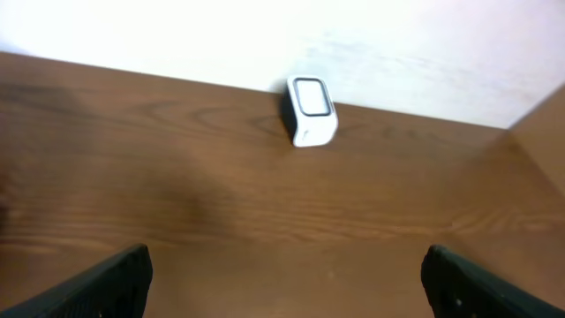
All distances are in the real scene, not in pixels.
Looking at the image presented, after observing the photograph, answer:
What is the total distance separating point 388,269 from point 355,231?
0.254ft

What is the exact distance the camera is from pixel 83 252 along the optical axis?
0.33 meters

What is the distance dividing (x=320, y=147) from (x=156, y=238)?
34.4 centimetres

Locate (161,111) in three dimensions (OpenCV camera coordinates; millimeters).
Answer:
(-216, -83, 499)

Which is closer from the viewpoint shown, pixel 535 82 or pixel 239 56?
pixel 239 56

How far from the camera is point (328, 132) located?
0.56 meters

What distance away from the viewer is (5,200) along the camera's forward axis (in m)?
0.34

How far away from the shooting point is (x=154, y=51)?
51.8cm

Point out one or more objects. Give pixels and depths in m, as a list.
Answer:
- table (266, 208): 0.453 m
- white scanner (309, 109): 0.537 m

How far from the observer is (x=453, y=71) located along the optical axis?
69.4 centimetres

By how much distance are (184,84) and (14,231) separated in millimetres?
348

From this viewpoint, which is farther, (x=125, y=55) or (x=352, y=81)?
(x=352, y=81)

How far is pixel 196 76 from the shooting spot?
57.2cm

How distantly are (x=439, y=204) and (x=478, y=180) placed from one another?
188 mm

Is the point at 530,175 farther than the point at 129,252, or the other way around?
the point at 530,175

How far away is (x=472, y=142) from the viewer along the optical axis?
2.655ft

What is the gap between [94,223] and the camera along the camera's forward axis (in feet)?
1.16

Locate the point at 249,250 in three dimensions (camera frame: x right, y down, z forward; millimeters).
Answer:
(-49, 128, 402)
